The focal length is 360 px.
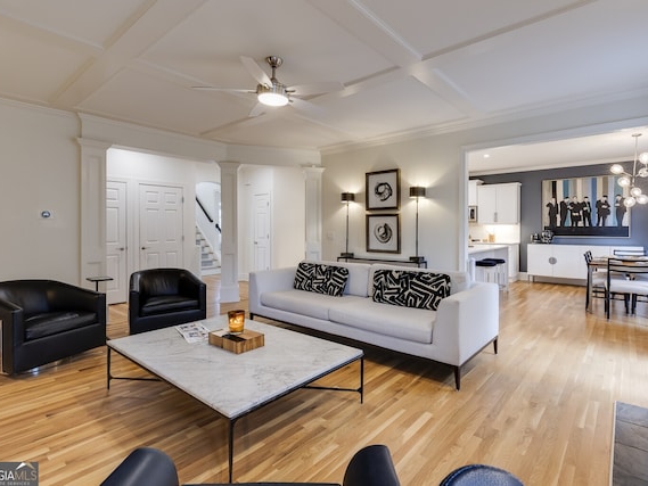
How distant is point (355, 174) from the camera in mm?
5999

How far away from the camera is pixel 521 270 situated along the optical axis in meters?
8.19

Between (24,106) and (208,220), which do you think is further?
(208,220)

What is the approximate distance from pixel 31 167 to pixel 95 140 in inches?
29.1

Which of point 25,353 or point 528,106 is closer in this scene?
point 25,353

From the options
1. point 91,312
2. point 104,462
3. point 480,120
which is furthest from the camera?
point 480,120

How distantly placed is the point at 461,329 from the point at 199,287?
289cm

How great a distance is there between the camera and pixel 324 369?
2.22m

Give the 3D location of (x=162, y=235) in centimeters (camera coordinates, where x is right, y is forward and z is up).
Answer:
(-288, 646, 14)

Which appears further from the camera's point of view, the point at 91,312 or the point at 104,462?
the point at 91,312

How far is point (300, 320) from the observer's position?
3.88m

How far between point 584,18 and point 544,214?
6351mm

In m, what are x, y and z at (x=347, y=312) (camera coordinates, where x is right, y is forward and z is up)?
(0.23, 3.42, -0.66)

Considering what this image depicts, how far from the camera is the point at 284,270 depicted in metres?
4.63

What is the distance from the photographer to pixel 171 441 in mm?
2122

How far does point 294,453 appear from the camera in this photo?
200 cm

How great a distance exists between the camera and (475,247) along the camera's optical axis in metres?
6.89

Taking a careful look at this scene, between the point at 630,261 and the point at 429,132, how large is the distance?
3111 millimetres

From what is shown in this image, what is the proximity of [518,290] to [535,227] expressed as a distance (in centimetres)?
189

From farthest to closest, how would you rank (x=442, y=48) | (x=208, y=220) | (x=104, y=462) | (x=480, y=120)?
(x=208, y=220) → (x=480, y=120) → (x=442, y=48) → (x=104, y=462)

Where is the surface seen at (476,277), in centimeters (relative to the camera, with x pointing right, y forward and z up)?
(287, 671, -64)

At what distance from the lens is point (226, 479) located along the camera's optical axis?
1795 millimetres

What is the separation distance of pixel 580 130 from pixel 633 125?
1.47ft
